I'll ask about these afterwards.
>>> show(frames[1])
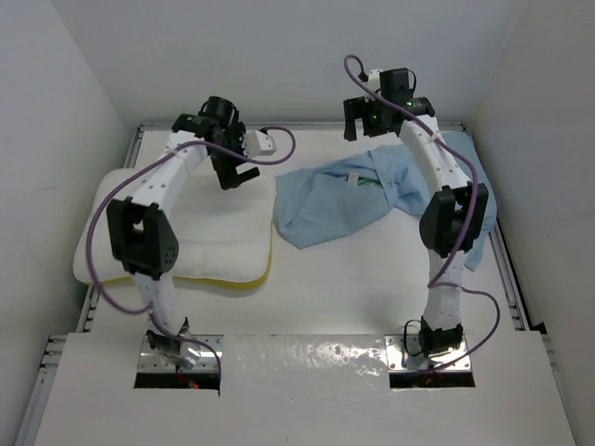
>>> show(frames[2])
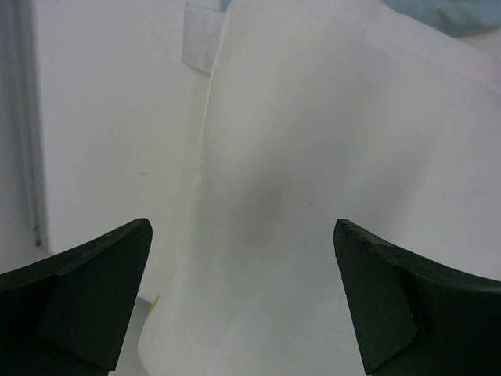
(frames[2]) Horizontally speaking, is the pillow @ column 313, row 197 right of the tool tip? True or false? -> true
